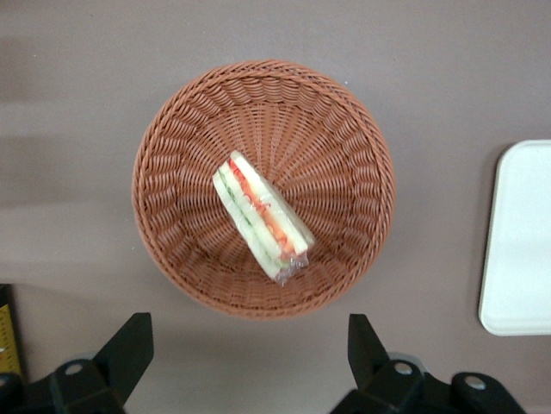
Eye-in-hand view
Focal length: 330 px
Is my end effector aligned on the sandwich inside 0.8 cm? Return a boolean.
false
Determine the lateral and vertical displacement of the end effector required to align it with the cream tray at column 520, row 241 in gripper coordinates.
right by 33.7 cm; down by 3.4 cm
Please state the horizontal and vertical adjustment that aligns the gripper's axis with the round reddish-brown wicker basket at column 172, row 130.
left by 10.3 cm; up by 10.6 cm
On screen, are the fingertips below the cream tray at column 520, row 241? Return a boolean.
true
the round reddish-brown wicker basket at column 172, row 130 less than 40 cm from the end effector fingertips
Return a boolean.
true
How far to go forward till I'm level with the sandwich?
17.8 cm
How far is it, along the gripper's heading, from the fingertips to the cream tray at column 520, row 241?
27.5 cm
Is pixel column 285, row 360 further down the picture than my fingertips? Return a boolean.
true
